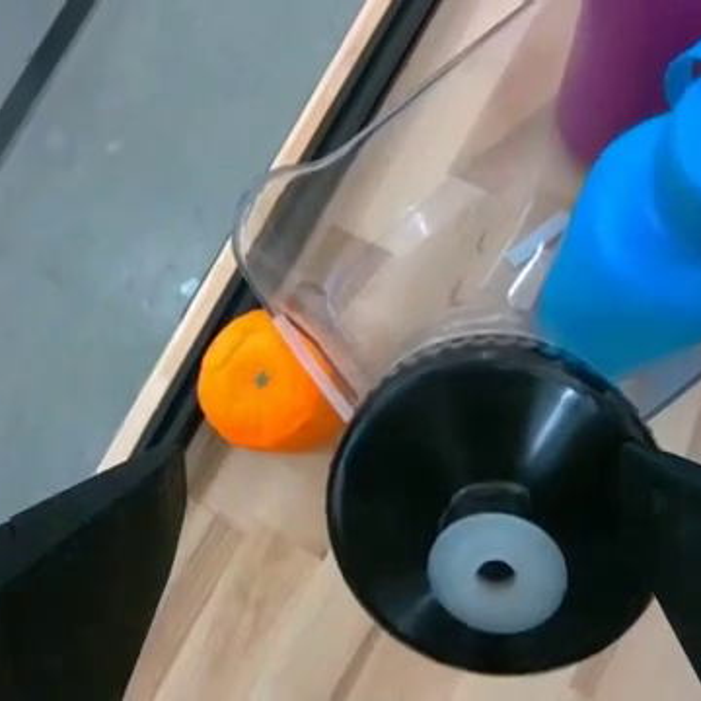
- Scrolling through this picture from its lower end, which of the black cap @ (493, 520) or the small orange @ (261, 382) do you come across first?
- The black cap
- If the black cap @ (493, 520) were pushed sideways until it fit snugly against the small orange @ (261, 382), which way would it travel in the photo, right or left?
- Left
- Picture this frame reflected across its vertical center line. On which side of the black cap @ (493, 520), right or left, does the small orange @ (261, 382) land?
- Right
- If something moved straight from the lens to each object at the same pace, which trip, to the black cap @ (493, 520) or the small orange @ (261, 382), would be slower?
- The small orange
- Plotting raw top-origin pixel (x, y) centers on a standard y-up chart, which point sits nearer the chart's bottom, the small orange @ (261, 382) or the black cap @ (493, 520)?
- The small orange
